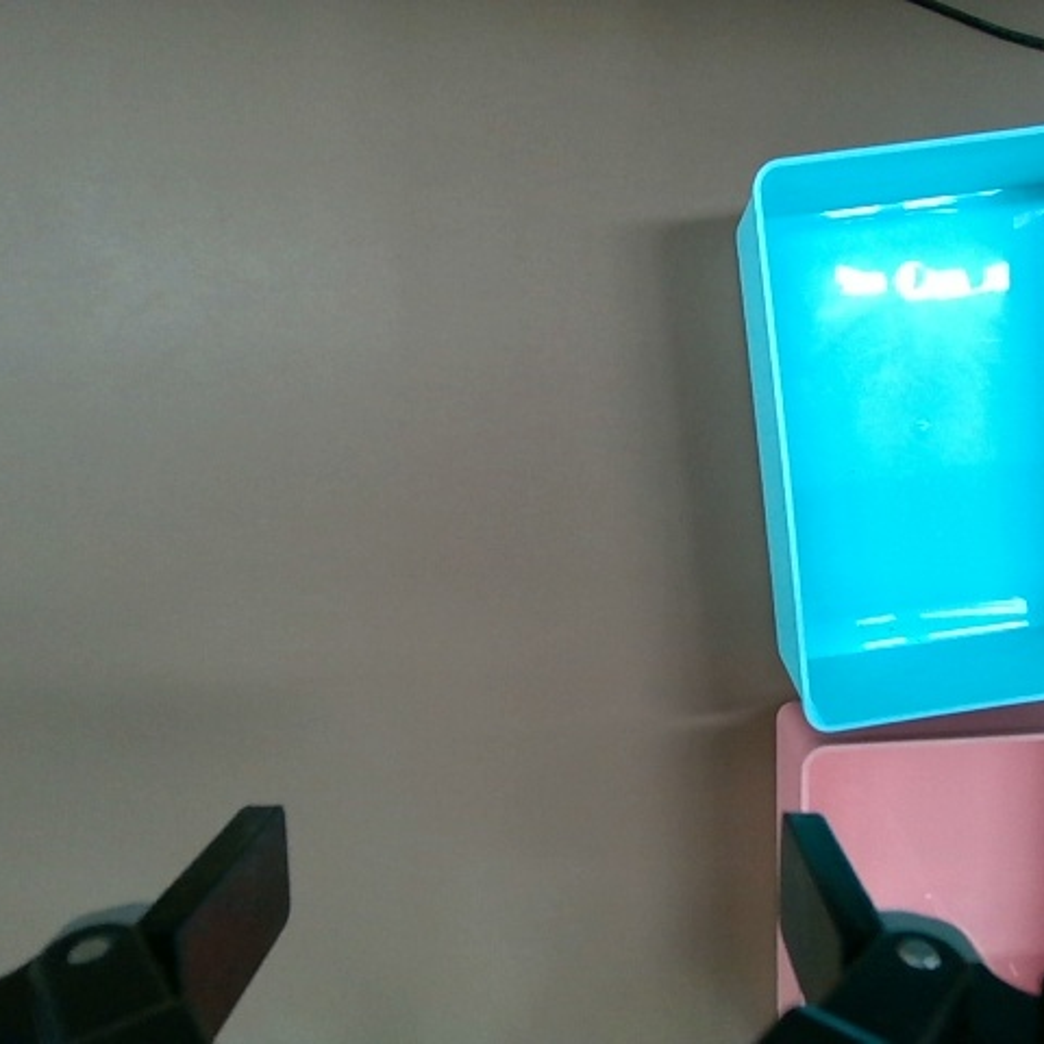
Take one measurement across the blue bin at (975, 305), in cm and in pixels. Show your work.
Real size ≈ 31.7 cm
Opposite edges: (961, 138), (1018, 701)
Size in the image = √((1018 - 961)² + (701 - 138)²) = 566 px
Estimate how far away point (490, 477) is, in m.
0.557
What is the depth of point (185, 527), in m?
0.553
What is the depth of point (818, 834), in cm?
13.6
